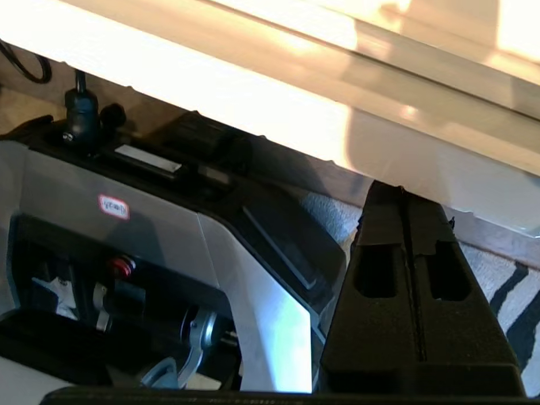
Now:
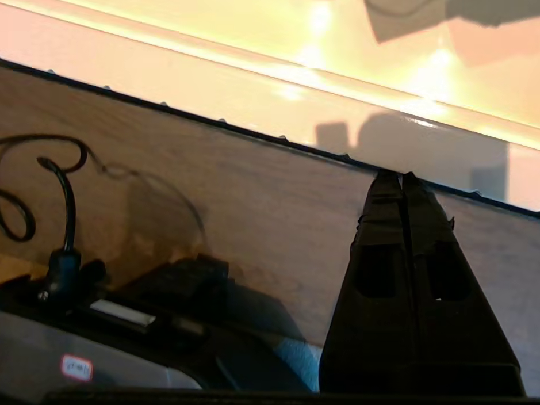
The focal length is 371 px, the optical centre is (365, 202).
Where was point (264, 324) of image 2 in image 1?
[289, 178]
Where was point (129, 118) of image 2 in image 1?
out of view
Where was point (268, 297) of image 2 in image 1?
[293, 152]
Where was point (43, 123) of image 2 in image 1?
out of view
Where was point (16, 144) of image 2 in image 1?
out of view
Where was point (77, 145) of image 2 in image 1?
out of view
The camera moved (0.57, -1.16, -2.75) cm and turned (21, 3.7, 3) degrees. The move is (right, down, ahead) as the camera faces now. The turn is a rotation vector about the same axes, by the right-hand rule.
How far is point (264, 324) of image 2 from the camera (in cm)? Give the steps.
Same point in image 1: (289, 178)
Lens distortion: small
Without the rotation = (289, 178) rotated by (-21, -3.7, -3) degrees = (262, 323)
Shift in x = 262 - 264 = -2 px, too small to triangulate
Depth ≈ 60.4 cm
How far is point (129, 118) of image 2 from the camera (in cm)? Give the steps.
Same point in image 1: out of view, so can't triangulate
Depth ≈ 57.6 cm
